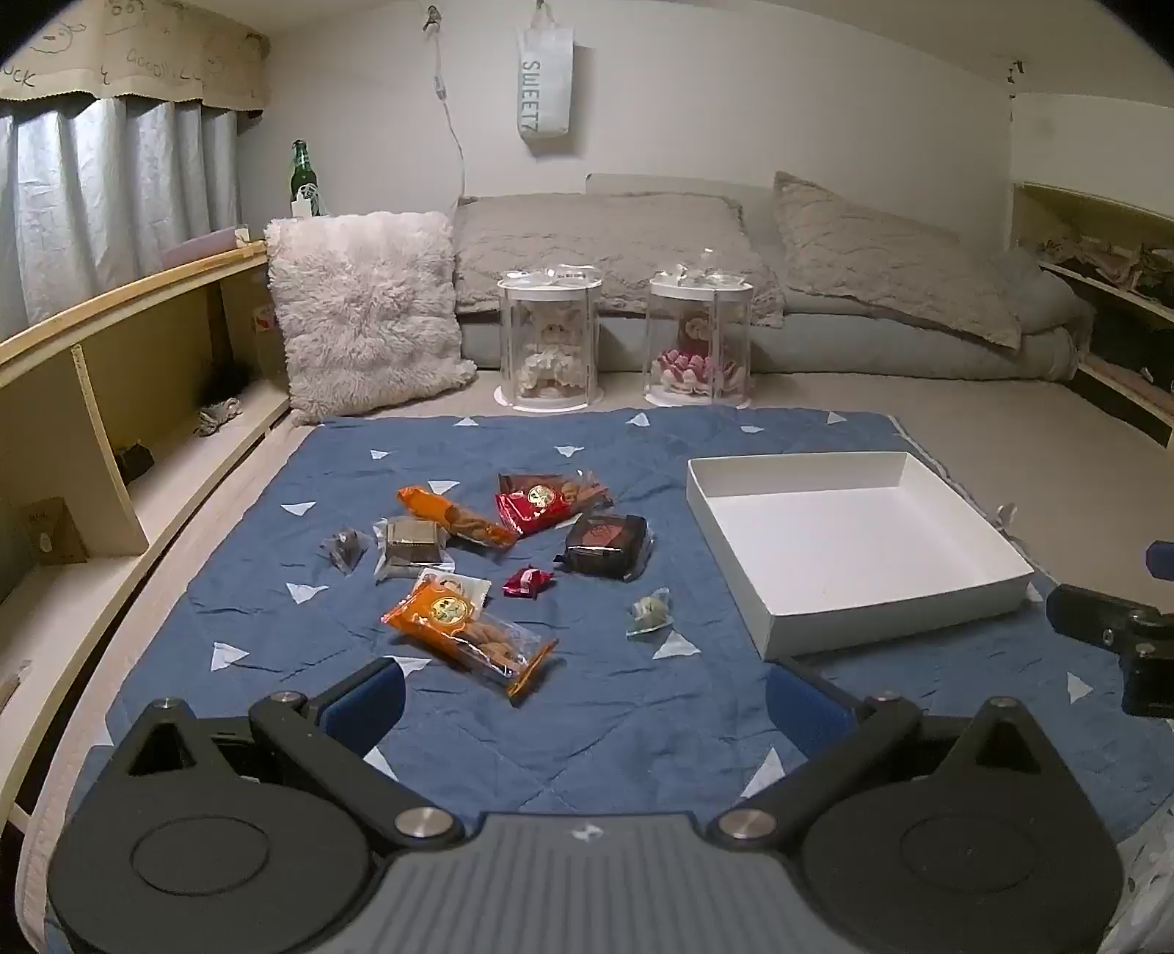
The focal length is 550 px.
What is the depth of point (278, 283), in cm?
71.2
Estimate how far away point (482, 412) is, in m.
0.892
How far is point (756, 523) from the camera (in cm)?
58.4
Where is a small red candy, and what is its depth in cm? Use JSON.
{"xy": [527, 582], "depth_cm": 49.1}
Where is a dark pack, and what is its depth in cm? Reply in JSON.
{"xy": [606, 545], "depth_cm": 51.7}
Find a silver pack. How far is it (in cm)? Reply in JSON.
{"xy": [412, 547], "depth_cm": 49.4}
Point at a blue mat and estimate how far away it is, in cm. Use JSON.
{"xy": [588, 705], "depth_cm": 38.2}
